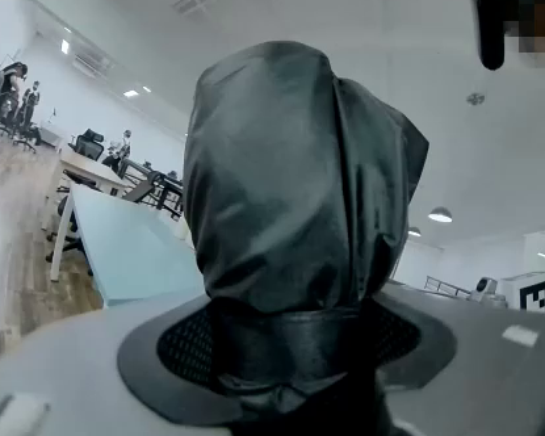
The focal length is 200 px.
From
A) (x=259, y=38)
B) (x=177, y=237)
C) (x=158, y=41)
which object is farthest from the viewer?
(x=259, y=38)

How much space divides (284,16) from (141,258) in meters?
3.277

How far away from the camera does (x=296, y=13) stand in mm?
1839

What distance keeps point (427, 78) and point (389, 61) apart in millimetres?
650

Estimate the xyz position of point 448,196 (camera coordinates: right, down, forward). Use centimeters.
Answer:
(481.4, -43.6, 424.4)

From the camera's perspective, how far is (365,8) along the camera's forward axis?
1.427 m

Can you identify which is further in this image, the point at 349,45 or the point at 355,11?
the point at 349,45

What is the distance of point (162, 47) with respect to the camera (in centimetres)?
221.8

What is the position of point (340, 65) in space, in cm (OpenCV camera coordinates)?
(108.1, -245.7, 249.8)

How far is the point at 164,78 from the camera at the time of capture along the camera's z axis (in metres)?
2.537

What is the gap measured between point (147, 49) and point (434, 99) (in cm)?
461.4

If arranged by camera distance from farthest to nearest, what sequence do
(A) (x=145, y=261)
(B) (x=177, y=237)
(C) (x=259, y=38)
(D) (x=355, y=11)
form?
(C) (x=259, y=38)
(D) (x=355, y=11)
(B) (x=177, y=237)
(A) (x=145, y=261)

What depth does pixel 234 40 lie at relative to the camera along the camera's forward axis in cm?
261.0

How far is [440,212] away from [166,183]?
4.922 metres

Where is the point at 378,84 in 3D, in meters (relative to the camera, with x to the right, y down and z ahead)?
(1.768, -2.197, 2.556)

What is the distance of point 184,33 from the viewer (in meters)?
2.295

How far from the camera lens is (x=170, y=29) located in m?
2.109

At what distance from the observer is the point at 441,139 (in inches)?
114.38

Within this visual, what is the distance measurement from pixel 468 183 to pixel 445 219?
119.2 centimetres

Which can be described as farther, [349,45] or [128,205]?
[349,45]

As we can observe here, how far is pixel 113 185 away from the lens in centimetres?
210.3

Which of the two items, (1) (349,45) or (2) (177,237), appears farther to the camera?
(1) (349,45)

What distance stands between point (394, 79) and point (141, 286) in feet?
12.288
